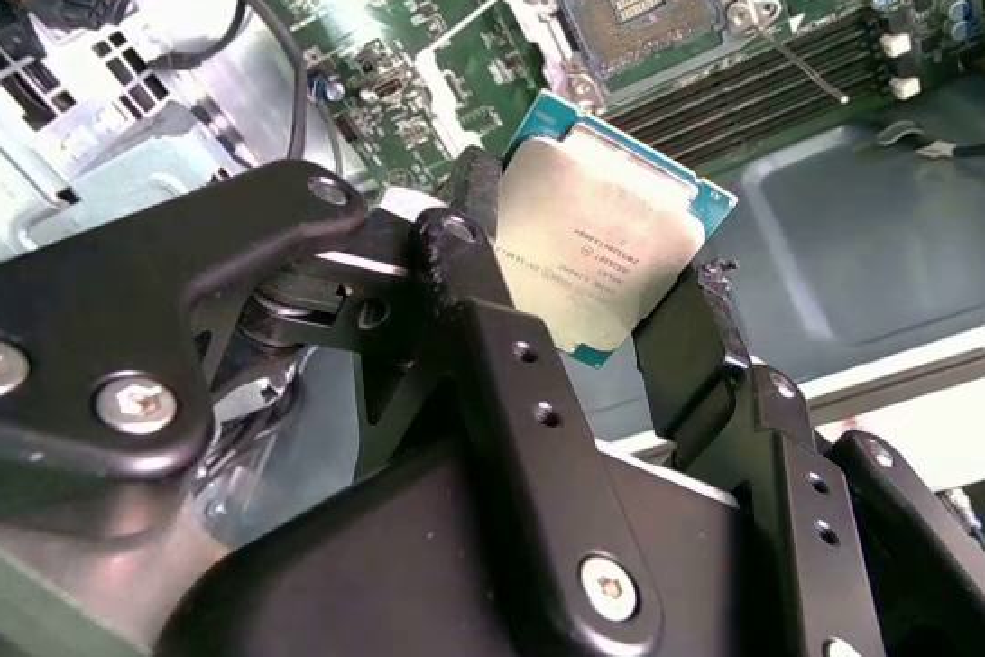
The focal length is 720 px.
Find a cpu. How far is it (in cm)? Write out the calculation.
Location: (596, 233)
Edge pixels: (501, 184), (669, 285)
Span in the image = √((669 − 501)² + (285 − 184)²) = 196 px
Real span ≈ 4.1 cm
Distance from the camera = focal length × real span / span in the image = 720 × 4.1 / 196 = 15.1 cm
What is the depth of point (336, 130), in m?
0.32
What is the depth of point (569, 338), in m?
0.16
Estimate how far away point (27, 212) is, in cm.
25.9
